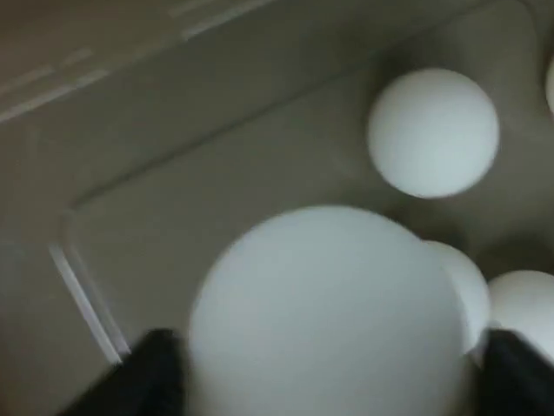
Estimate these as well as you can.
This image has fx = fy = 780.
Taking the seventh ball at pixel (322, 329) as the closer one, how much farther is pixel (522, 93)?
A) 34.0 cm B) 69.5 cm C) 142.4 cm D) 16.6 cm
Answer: D
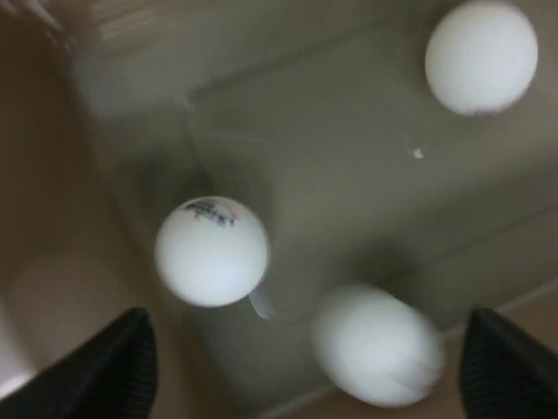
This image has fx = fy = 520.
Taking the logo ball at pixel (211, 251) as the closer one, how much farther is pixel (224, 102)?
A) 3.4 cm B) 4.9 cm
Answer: A
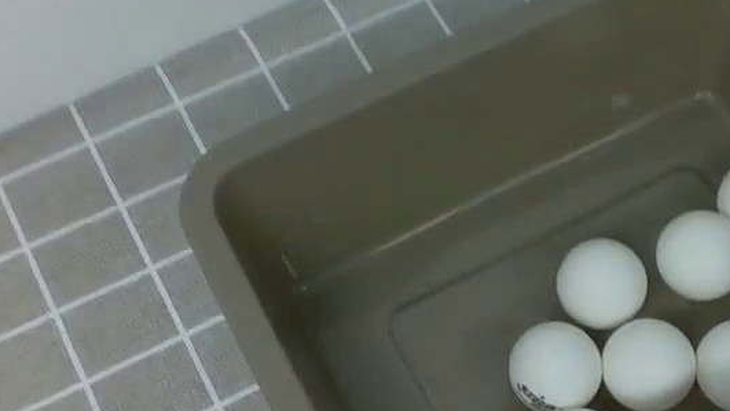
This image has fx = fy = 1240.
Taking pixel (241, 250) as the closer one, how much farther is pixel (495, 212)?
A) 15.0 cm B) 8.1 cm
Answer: B
